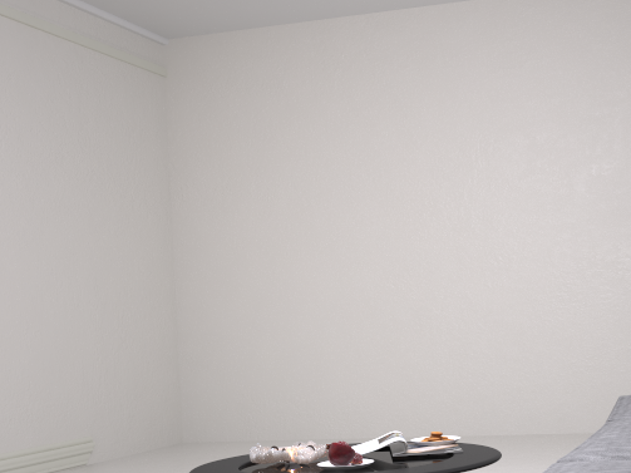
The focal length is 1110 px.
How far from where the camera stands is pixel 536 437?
769 cm

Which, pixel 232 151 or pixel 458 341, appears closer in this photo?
pixel 458 341

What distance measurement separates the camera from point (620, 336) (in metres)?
7.69

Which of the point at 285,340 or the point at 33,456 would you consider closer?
the point at 33,456

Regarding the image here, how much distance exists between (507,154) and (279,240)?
1.91 m

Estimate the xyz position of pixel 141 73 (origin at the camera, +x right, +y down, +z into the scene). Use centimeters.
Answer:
(-132, -124, 890)

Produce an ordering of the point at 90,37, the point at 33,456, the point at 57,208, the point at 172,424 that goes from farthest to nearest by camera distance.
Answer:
the point at 172,424 → the point at 90,37 → the point at 57,208 → the point at 33,456

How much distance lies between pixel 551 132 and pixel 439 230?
109 centimetres

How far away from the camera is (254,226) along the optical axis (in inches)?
348

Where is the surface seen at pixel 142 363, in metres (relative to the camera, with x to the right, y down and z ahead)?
(-1.29, 0.96, 8.55)

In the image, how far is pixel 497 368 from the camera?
8.02m

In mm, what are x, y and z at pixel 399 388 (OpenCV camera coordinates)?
(628, 1141, 8305)

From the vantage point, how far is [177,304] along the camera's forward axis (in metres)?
9.07

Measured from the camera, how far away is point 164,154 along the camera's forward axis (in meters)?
9.11

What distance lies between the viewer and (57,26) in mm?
7908

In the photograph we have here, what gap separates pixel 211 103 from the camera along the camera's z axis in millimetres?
9046

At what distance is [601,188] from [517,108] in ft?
2.83

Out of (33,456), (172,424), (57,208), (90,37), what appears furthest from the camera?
(172,424)

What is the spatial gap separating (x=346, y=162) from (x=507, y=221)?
1.34 meters

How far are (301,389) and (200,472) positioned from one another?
17.5 feet

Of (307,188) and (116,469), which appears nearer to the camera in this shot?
(116,469)

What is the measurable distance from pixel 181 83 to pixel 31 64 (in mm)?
1693

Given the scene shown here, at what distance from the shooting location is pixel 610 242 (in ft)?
25.4
